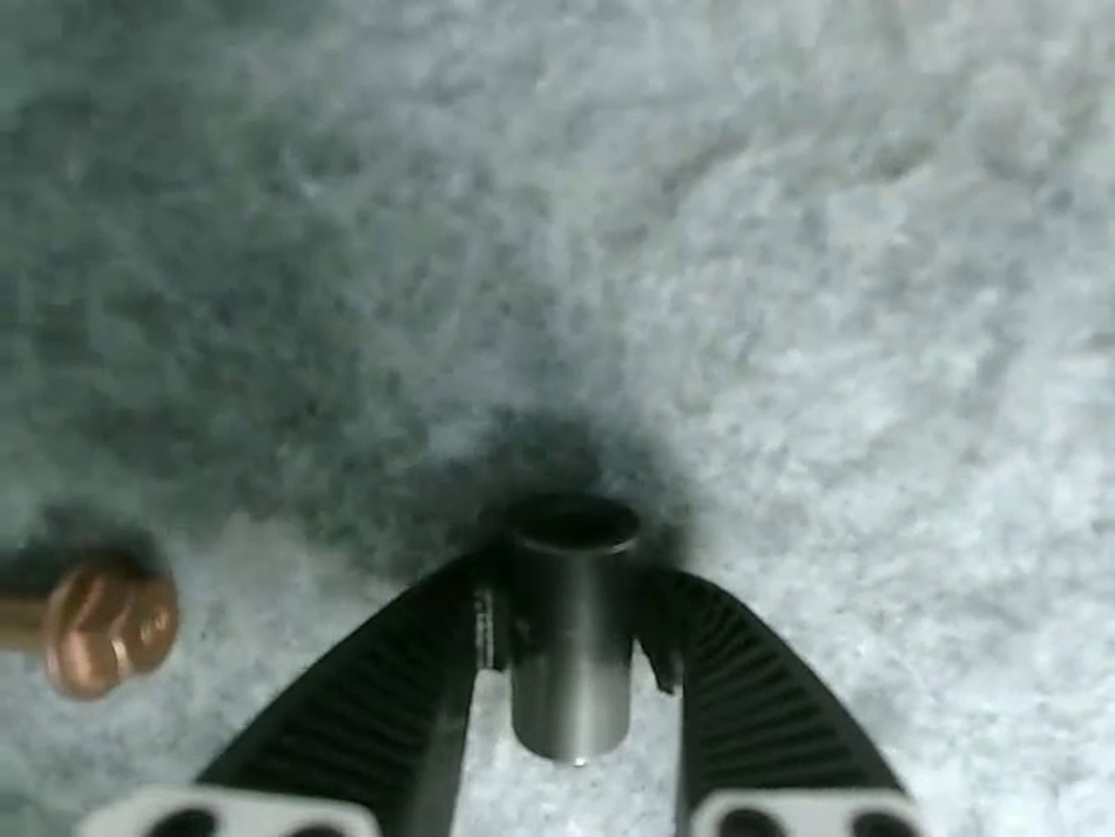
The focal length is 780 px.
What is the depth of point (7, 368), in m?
0.101
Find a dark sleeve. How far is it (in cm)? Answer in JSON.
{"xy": [574, 686], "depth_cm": 10.8}
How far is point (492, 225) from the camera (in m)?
0.093
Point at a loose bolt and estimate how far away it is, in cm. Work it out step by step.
Position in the image: (96, 621)
Endpoints: (24, 651), (176, 592)
Span in the image = √((176 - 24)² + (651 - 592)²) = 163 px
True span ≈ 2.3 cm
Depth = focal length × true span / span in the image = 780 × 2.3 / 163 = 11.0 cm
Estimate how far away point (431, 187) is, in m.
0.091
